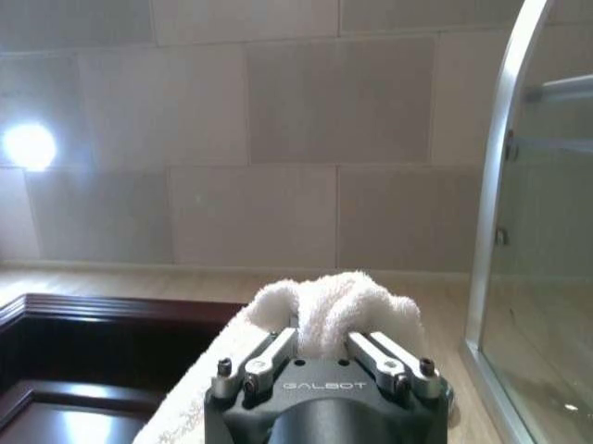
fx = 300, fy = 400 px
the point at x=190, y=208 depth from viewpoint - 108.7 cm
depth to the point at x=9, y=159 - 115.2 cm
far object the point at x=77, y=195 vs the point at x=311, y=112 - The point at x=77, y=195
